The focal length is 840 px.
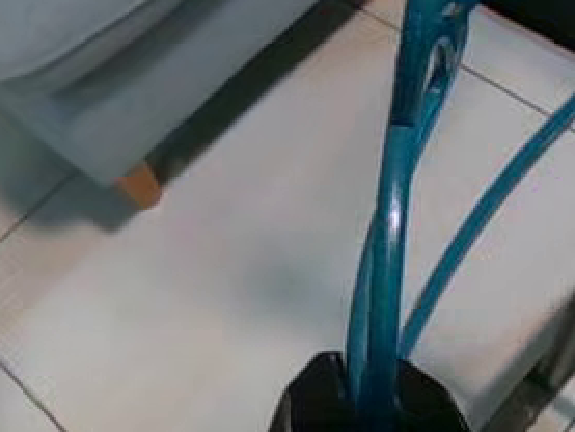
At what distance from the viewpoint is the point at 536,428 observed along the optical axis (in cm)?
70.8

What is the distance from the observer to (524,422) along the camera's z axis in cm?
65.4

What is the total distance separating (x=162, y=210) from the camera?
3.009 feet

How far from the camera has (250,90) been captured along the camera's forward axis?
997mm

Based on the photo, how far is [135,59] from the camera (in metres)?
0.70

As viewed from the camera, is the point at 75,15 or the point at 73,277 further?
the point at 73,277

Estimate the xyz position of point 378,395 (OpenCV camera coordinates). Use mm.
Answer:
(9, 18, 83)

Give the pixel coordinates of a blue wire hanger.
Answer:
(426,90)

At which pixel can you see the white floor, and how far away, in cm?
(142, 403), 79.6 cm

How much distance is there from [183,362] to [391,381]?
0.76 metres

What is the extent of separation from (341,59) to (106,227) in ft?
1.11

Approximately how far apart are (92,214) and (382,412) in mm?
876

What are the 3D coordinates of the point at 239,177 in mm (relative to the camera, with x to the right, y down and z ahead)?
(-53, -42, 928)

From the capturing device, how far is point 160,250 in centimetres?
89.1

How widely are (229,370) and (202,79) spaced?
279mm

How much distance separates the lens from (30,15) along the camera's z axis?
0.62 meters

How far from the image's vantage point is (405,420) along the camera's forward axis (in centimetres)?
8.2
